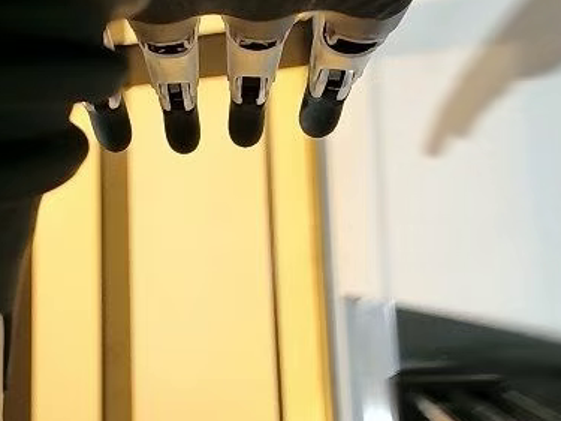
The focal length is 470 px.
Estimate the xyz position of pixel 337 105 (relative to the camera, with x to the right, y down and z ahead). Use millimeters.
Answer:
(17, -33, 166)

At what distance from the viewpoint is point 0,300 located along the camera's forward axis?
0.200ft

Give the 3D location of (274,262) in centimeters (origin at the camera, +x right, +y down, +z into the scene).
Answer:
(-1.0, 8.5, 77.0)

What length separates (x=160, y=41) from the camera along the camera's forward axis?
0.129 metres

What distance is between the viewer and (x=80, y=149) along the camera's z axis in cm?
6.4

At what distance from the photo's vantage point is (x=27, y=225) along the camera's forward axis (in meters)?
0.061

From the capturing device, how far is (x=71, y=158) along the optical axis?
62mm

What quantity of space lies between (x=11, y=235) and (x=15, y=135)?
1.3 centimetres

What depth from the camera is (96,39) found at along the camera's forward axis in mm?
60

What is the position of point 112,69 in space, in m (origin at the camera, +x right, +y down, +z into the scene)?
(-0.023, -0.019, 0.064)

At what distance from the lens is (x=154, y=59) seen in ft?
0.461

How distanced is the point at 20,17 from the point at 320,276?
28.77 inches

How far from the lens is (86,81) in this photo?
0.059m

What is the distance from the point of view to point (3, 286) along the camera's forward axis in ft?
0.199
